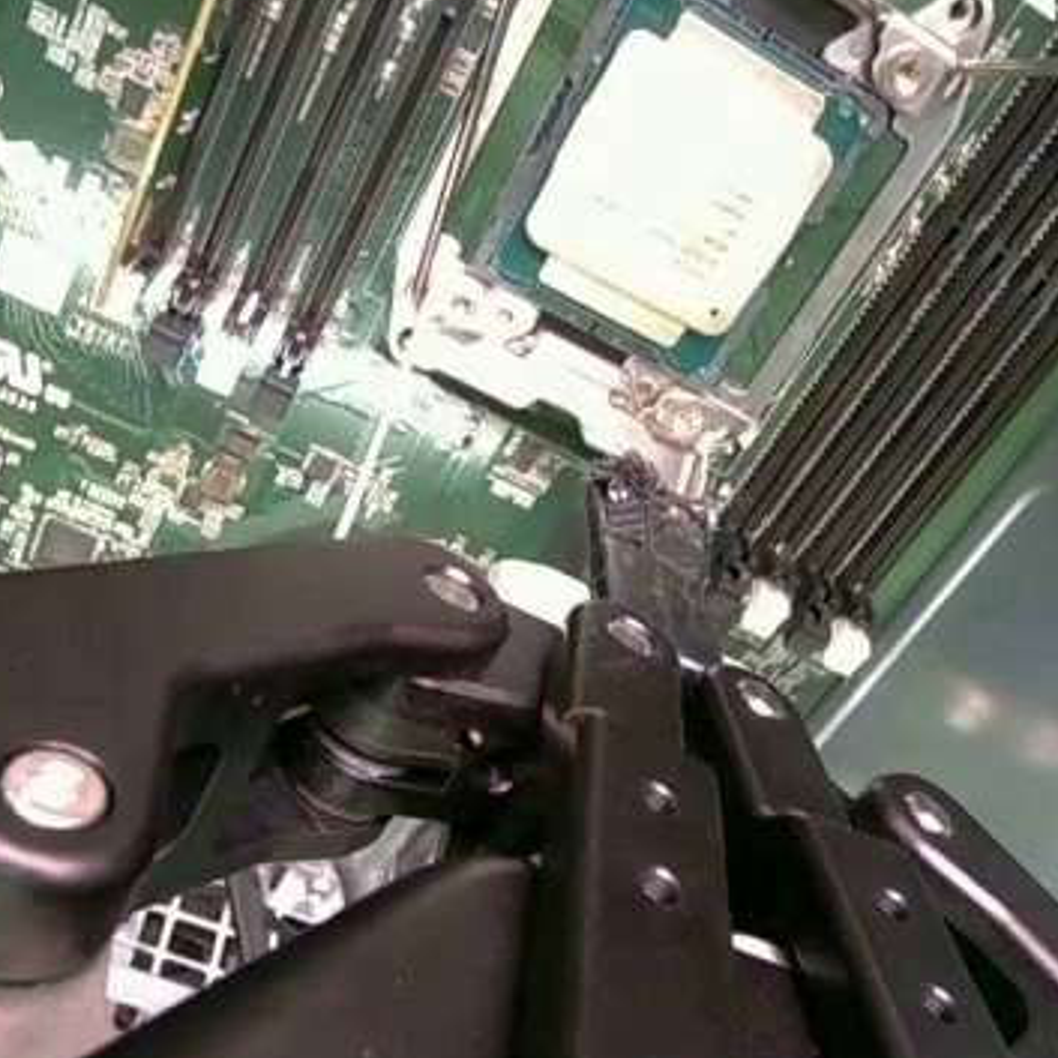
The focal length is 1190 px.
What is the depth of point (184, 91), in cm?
19.3
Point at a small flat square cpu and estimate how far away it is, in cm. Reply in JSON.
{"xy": [711, 181], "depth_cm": 20.1}
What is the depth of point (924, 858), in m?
0.117
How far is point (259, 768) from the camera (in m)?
0.111
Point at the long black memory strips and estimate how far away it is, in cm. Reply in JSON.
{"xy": [987, 250], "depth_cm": 21.4}
